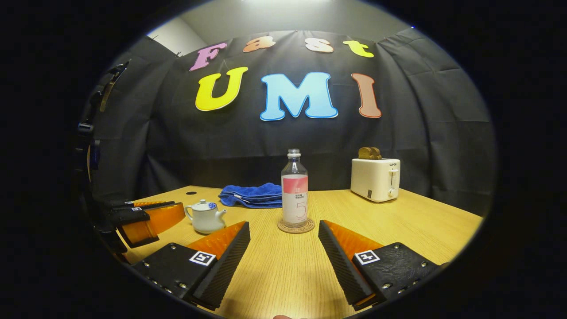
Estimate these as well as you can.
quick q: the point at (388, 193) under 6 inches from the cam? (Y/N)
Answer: N
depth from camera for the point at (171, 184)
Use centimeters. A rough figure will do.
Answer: 74 centimeters
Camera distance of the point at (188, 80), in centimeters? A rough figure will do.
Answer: 71 centimeters
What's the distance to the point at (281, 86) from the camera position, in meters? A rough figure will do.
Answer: 0.68 meters
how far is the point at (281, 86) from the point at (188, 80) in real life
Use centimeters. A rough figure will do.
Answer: 73 centimeters
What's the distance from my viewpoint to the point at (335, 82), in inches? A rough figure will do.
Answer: 26 inches
